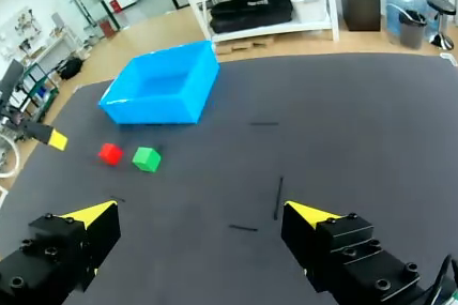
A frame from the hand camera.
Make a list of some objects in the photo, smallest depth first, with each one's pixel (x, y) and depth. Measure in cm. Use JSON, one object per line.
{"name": "green cube", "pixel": [149, 159], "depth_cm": 35.5}
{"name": "red cube", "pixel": [111, 154], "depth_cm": 40.8}
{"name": "blue plastic bin", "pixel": [173, 85], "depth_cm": 51.6}
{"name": "white metal shelf", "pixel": [293, 26], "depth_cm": 159.1}

